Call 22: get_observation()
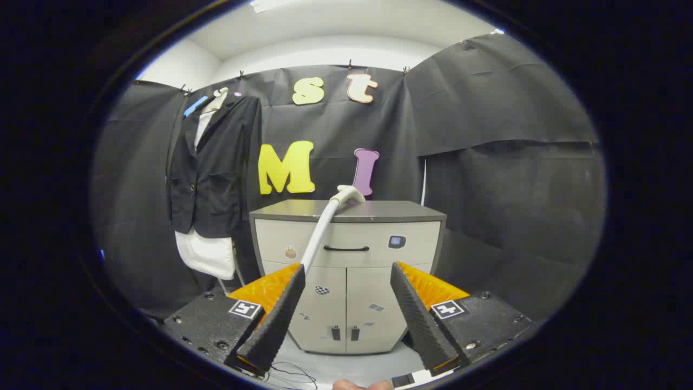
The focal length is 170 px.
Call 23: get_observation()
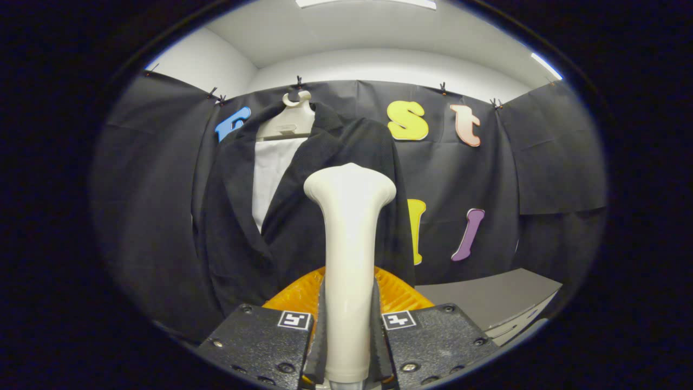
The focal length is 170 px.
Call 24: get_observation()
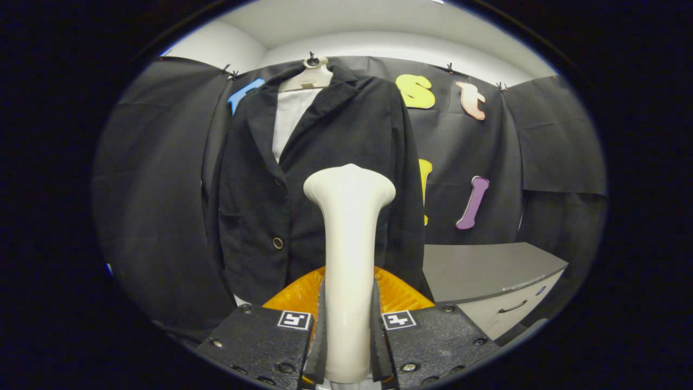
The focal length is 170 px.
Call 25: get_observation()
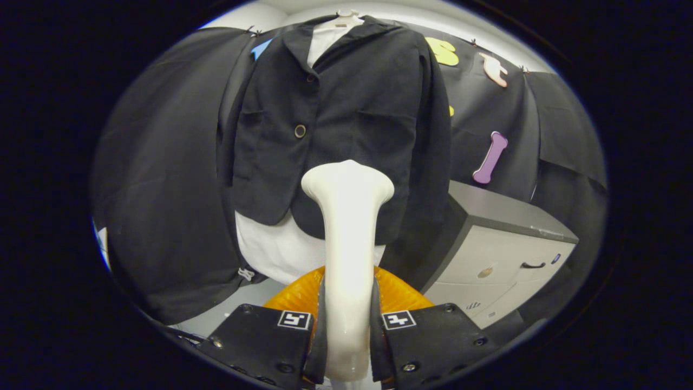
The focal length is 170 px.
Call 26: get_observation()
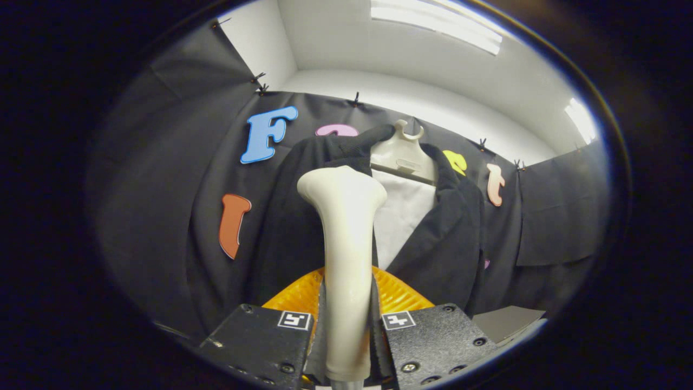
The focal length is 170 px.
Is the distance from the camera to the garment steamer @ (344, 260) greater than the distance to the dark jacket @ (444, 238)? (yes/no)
No
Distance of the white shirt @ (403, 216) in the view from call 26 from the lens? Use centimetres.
Somewhere near 24 centimeters.
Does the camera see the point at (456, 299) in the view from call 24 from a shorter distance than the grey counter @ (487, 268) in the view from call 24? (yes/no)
Yes
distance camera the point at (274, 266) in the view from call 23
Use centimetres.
It's 23 centimeters away.
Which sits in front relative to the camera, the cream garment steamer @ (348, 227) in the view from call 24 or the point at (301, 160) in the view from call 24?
The cream garment steamer @ (348, 227) in the view from call 24 is the nearer one.
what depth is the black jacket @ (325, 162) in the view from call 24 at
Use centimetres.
Around 28 centimeters.
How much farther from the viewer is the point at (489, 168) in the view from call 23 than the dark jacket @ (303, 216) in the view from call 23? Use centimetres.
About 41 centimeters further away.
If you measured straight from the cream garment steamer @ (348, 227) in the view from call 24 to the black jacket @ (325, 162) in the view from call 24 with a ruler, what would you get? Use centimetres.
The distance is about 19 centimeters.
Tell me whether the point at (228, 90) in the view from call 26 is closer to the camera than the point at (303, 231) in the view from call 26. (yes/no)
No
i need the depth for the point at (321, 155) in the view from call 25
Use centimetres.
That's 28 centimeters.
